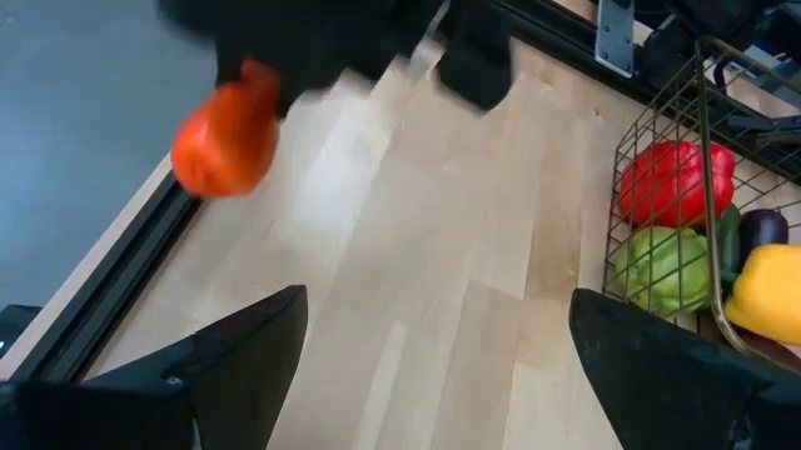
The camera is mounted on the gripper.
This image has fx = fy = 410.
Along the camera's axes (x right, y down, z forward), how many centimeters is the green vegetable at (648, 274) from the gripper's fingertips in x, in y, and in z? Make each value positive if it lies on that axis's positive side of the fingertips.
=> (17.3, 1.5, 19.1)
